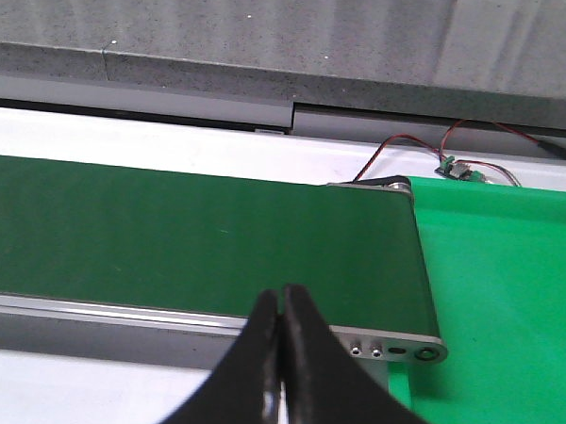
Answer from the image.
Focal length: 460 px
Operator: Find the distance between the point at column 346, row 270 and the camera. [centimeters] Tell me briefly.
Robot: From the lens, the point at column 346, row 270 is about 34.1cm away.
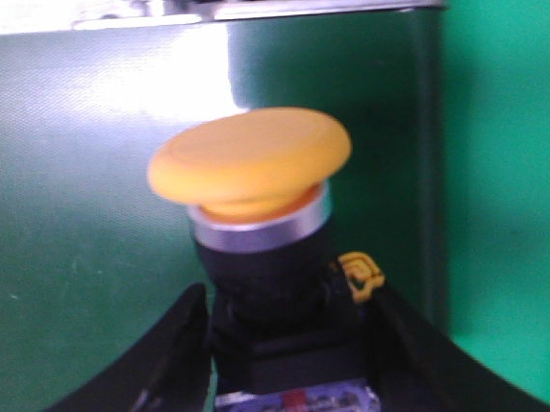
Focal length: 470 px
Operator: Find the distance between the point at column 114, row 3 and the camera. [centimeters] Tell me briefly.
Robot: From the lens, the point at column 114, row 3 is about 18.0cm away.
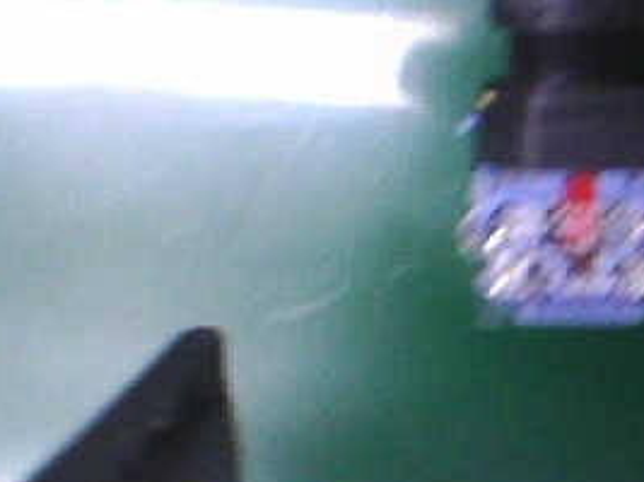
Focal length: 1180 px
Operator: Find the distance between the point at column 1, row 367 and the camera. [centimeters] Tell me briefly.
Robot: From the lens, the point at column 1, row 367 is about 21.8cm away.
